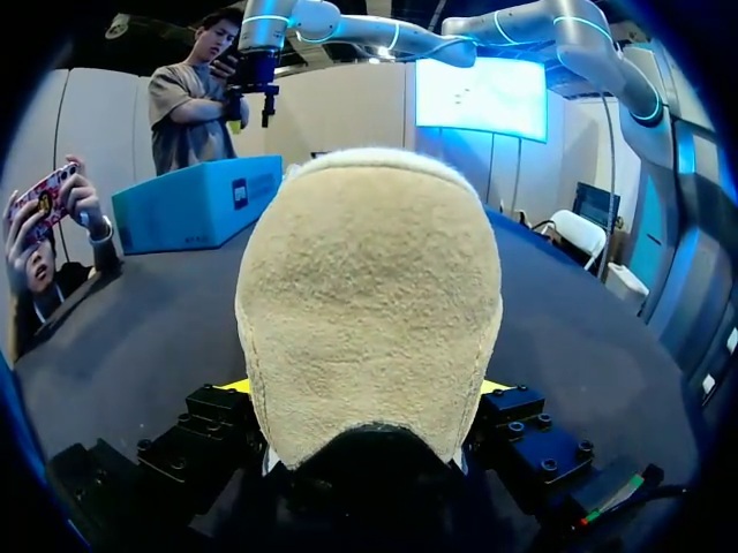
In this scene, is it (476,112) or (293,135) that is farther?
(293,135)

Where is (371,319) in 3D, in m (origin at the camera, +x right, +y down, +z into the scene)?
(0.001, 0.007, 0.048)

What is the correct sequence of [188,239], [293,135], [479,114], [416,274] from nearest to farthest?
[416,274] → [188,239] → [479,114] → [293,135]

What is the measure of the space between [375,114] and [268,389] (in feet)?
7.934

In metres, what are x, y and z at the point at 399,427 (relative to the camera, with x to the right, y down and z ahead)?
(0.007, 0.033, 0.048)

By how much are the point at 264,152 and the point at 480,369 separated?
2.855 m

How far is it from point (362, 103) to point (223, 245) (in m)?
2.208

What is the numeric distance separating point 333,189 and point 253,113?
2.862 meters

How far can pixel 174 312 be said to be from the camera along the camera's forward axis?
0.190 metres

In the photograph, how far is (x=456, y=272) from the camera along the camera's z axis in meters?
0.047

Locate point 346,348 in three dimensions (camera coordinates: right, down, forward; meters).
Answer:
(-0.004, 0.013, 0.048)

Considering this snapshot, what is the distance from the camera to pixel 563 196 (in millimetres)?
1724

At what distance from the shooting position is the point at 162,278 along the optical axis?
0.251 meters

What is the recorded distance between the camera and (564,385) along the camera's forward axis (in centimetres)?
12.5

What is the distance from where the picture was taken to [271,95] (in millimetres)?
401

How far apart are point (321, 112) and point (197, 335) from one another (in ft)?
8.149

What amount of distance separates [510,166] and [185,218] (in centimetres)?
233.7

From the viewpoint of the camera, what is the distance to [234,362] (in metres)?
0.149

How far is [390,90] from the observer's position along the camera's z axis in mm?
1730

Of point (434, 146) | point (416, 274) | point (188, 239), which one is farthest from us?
point (434, 146)

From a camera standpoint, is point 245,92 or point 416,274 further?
point 245,92

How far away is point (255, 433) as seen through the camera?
68mm

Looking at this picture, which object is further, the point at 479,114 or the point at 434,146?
the point at 434,146
